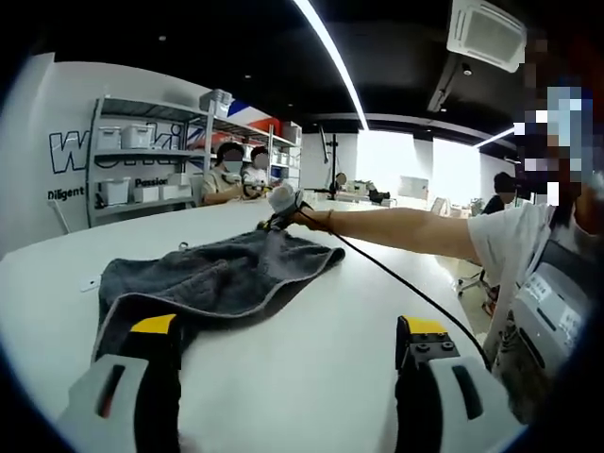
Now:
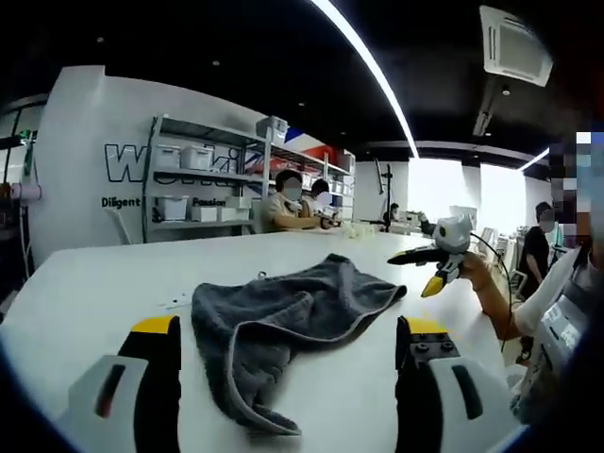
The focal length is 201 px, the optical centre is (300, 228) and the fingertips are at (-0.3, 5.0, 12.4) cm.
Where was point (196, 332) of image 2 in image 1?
[103, 312]
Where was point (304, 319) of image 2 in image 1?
[211, 290]
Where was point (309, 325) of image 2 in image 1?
[216, 297]
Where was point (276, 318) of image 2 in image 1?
[177, 291]
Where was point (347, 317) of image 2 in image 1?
[264, 286]
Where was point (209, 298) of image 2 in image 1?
[119, 274]
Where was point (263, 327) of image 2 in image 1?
[152, 300]
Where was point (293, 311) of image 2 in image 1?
[198, 282]
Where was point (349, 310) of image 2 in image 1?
[266, 278]
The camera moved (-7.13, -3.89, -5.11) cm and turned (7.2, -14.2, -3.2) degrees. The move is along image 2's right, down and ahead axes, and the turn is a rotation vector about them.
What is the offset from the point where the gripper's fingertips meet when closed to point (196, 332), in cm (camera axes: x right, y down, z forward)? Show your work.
Same point in image 1: (103, 312)
Lens distortion: too large to triangulate
Estimated depth ≈ 24.3 cm
Right of the camera ≈ -15.6 cm
Down from the camera ≈ 15.7 cm
Offset = (right, down, depth) - fingertips = (-15.6, 15.7, 24.3) - (-0.3, 5.0, 12.4) = (-15.3, 10.7, 11.9) cm
Between the fingers? no
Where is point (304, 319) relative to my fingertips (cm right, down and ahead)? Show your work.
Same point in image 1: (211, 290)
Lens distortion: too large to triangulate
Estimated depth ≈ 30.5 cm
Right of the camera ≈ 0.7 cm
Down from the camera ≈ 15.0 cm
Offset = (right, down, depth) - fingertips = (0.7, 15.0, 30.5) - (-0.3, 5.0, 12.4) = (1.0, 10.0, 18.1) cm
Between the fingers? no
